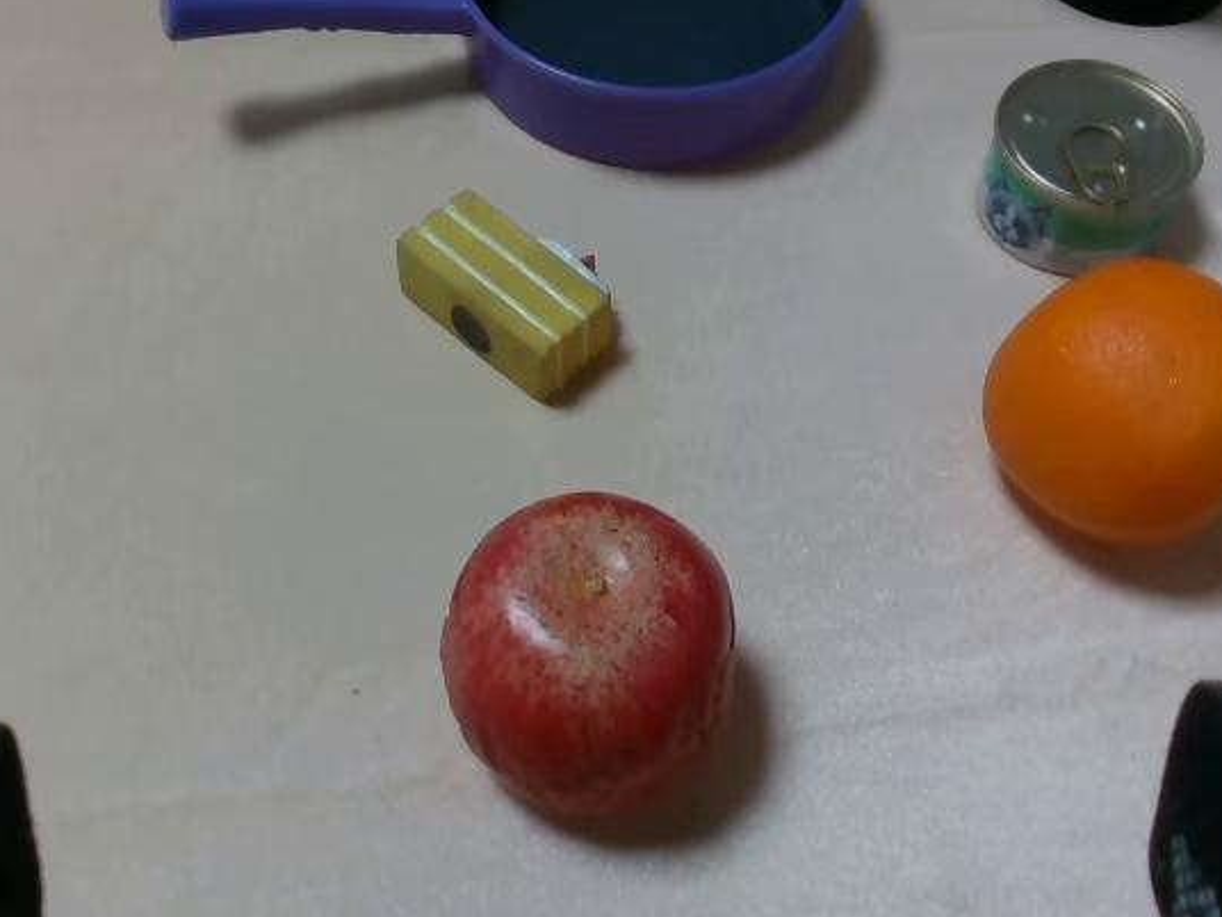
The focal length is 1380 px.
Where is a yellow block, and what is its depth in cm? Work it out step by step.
Pixel: (507, 293)
Edge pixels: (419, 222), (595, 361)
Size in the image = √((595 - 419)² + (361 - 222)²) = 224 px
Actual size ≈ 7.0 cm
Depth = focal length · actual size / size in the image = 1380 · 7.0 / 224 = 43.1 cm
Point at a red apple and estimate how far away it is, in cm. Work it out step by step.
Pixel: (589, 653)
Edge pixels: (588, 493), (588, 822)
Size in the image = 822 - 493 = 329 px
Actual size ≈ 8.1 cm
Depth = focal length · actual size / size in the image = 1380 · 8.1 / 329 = 34.0 cm
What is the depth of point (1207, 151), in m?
0.486
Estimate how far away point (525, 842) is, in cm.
35.8
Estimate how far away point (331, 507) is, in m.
0.409
